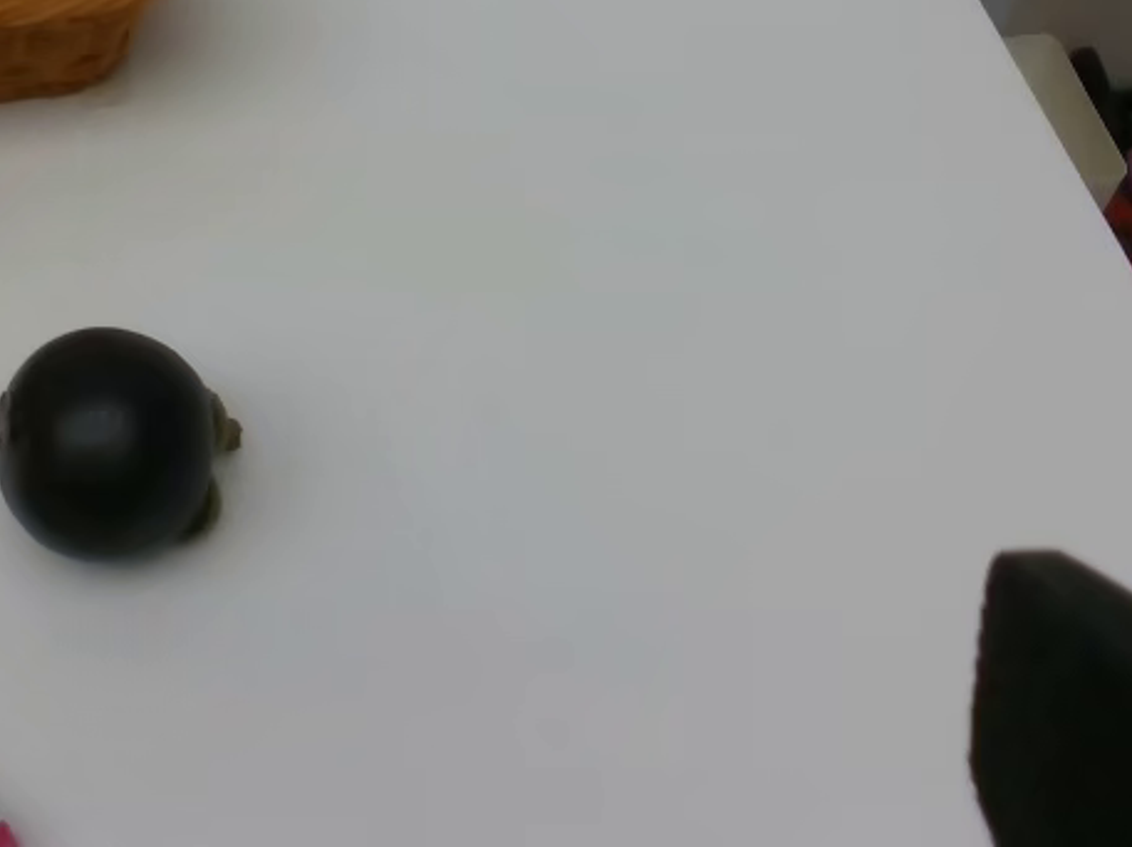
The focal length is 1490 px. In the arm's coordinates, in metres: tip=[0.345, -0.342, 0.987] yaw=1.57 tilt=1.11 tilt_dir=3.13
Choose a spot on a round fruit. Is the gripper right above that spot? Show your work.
Round fruit: pixel (100, 442)
Going straight down, the gripper lands: below the picture
Error right in the picture ≈ -0.070 m
Error up in the picture ≈ 0.163 m
Picture right, in the arm's axes = (cos(yaw), sin(yaw)) = (cos(1.57), sin(1.57)) = (0.001, 1.000)
Picture up, in the arm's axes = (-sin(yaw), cos(yaw)) = (-1.000, 0.001)
Move = error right × picture right + error up × picture up = -0.070 × (0.001, 1.000) + 0.163 × (-1.000, 0.001) = (-0.163, -0.070) m
Target = tip + move = (0.345, -0.342) + (-0.163, -0.070) = (0.182, -0.412) m
Length of the move = √((-0.163)² + (-0.070)²) = 0.177 m
Lined up (within 0.02 m)? 0.177 ≥ 0.02, so no
